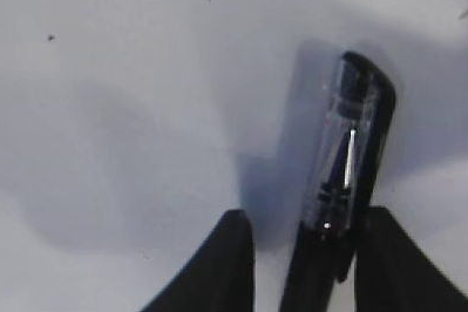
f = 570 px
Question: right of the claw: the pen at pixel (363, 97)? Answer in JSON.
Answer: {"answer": true}

